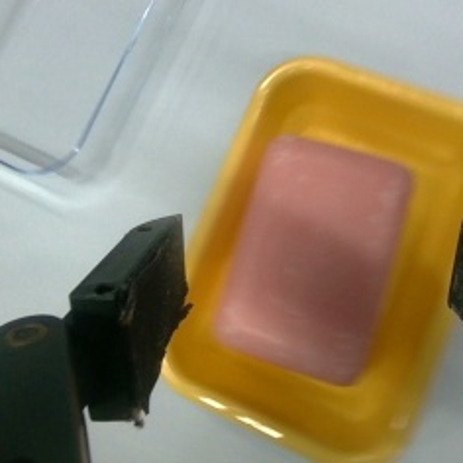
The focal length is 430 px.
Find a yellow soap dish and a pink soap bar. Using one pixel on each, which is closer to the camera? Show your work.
Yellow soap dish: pixel (324, 102), depth ≈ 16.5 cm
Pink soap bar: pixel (330, 197), depth ≈ 14.1 cm
Compare the depths: 14.1 < 16.5
Closer: pink soap bar
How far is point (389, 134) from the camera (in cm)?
16.6
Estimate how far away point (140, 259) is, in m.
0.078
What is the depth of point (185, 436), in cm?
17.9
